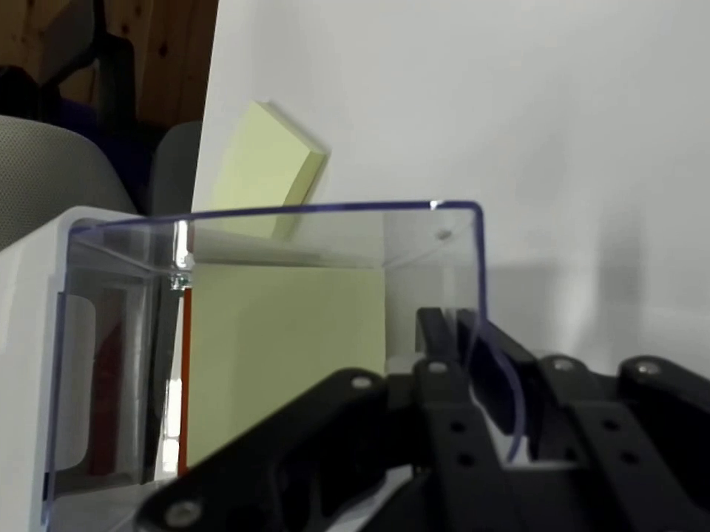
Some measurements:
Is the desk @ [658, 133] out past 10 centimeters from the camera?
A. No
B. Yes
B
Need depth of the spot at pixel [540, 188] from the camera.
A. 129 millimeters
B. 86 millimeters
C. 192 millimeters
C
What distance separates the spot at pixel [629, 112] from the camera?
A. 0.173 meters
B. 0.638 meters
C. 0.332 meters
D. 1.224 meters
A
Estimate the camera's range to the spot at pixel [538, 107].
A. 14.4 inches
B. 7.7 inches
B
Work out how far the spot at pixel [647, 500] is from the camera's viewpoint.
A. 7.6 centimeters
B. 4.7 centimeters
A
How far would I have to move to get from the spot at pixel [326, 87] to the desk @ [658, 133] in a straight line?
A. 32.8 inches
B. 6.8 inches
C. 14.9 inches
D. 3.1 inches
B
